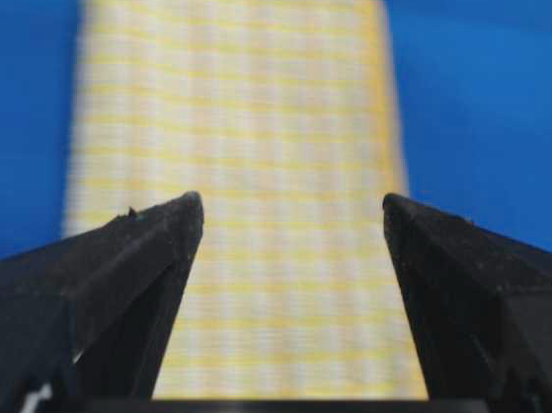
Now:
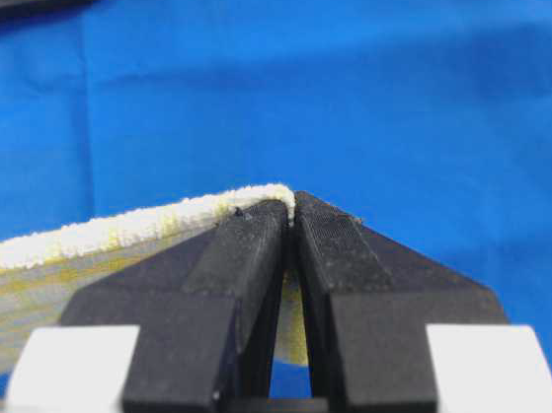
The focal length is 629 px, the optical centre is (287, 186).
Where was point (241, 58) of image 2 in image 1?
out of view
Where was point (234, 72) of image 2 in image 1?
out of view
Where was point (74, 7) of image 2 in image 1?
out of view
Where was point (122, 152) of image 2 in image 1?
out of view
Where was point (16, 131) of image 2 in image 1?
out of view
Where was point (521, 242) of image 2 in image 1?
out of view
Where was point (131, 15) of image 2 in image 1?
out of view
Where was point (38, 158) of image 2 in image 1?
out of view
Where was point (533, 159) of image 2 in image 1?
out of view
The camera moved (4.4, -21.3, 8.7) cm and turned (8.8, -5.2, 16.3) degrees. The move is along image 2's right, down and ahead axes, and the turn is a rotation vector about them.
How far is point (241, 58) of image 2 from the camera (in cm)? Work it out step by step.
Match in image 1: out of view, so can't triangulate
Depth by eye ≈ 35.8 cm
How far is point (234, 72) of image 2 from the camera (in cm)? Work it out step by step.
Match in image 1: out of view, so can't triangulate
Depth by eye ≈ 35.2 cm
